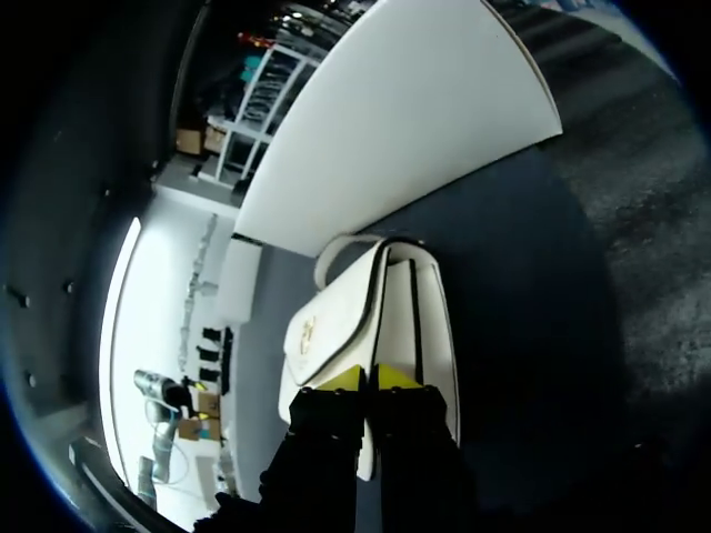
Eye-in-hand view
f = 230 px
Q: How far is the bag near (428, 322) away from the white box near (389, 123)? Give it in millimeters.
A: I get 137 millimeters.
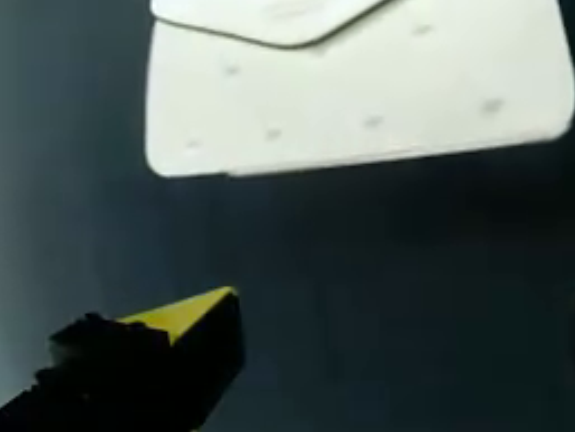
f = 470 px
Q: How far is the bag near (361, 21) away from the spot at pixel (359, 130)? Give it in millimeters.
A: I get 43 millimeters.
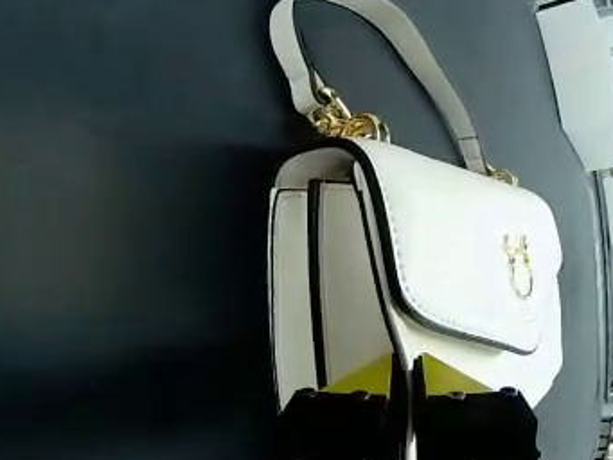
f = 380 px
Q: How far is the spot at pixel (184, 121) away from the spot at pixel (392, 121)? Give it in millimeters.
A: I get 124 millimeters.
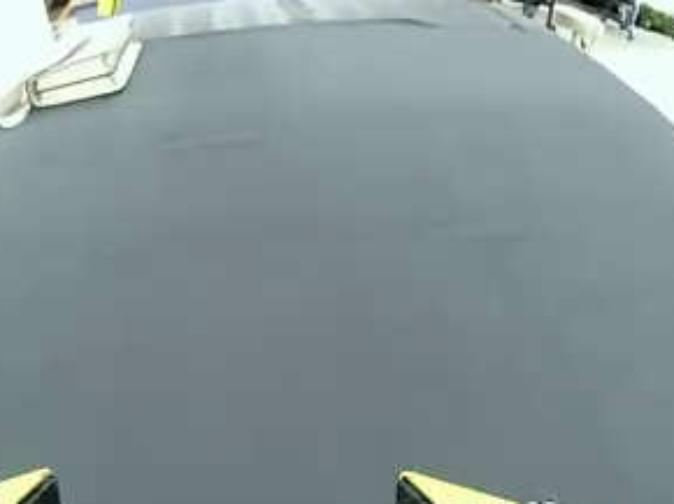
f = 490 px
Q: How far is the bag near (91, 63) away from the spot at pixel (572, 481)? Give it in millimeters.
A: I get 720 millimeters.
